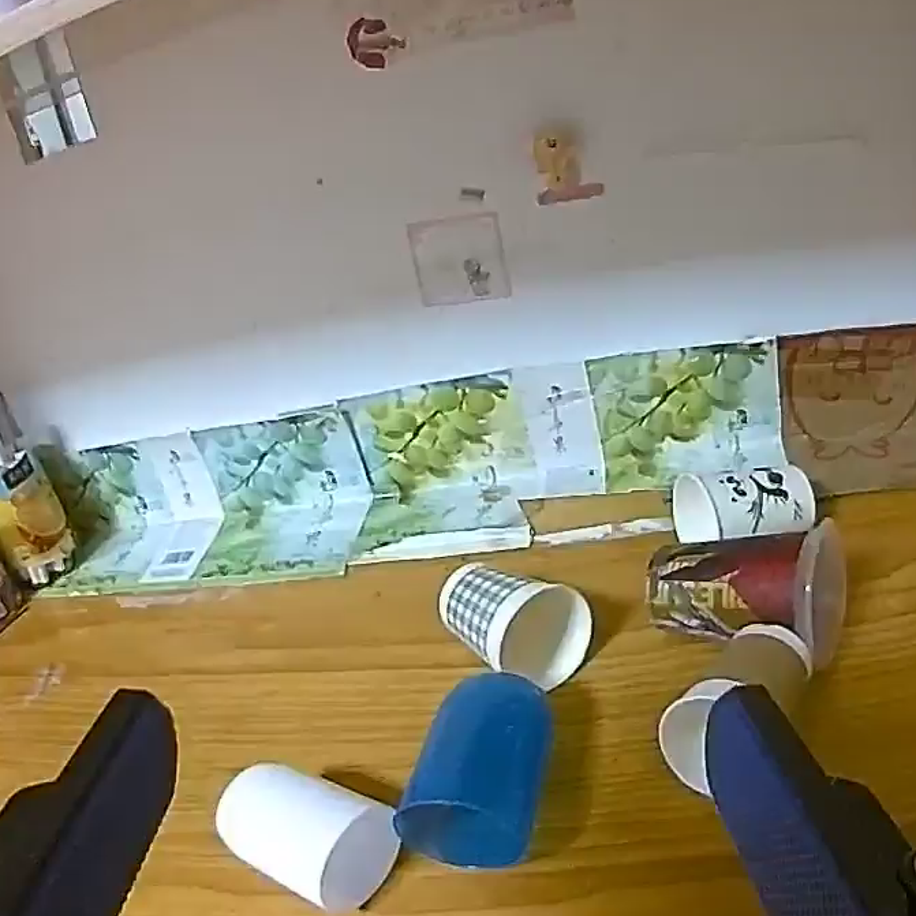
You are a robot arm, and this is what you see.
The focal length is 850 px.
Input: Which way does the white cup located at (329, 844) slide in the picture if it's pulled toward the blue cup located at (481, 763), right or left?
Output: right
Input: Suppose a pointer is wrongly resting on the blue cup located at (481, 763) instead of the white cup located at (329, 844). To fix it, should it slide left or right in the picture?
Output: left
